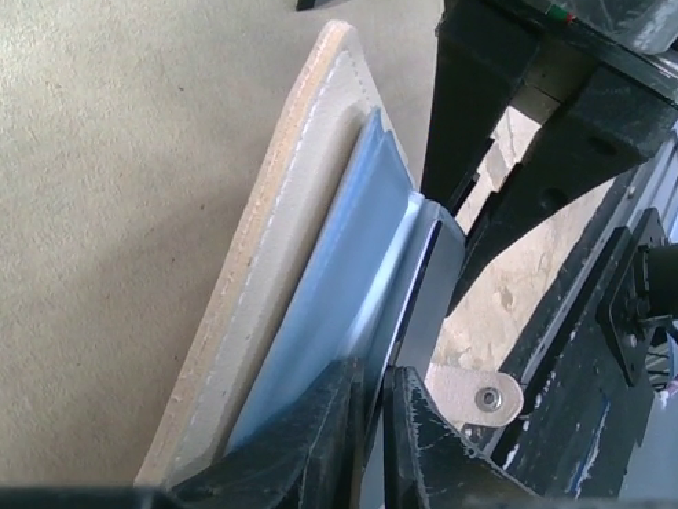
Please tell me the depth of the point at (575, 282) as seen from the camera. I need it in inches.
15.4 inches
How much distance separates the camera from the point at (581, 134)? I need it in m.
0.133 meters
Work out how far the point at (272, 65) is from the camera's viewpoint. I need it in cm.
21.6 centimeters
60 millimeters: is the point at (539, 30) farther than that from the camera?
Yes
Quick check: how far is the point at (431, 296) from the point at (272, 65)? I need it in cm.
10.7 centimeters
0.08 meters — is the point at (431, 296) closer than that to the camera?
No
